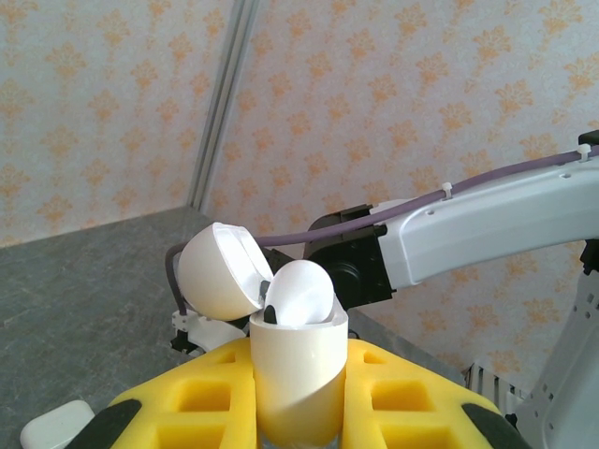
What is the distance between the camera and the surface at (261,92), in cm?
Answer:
80.9 cm
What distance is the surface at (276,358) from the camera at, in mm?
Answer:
70 mm
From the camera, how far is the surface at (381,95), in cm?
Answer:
69.3 cm
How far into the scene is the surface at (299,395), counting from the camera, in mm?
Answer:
70 mm
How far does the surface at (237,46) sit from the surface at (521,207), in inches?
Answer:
27.8 in
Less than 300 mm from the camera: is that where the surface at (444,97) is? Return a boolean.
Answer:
false
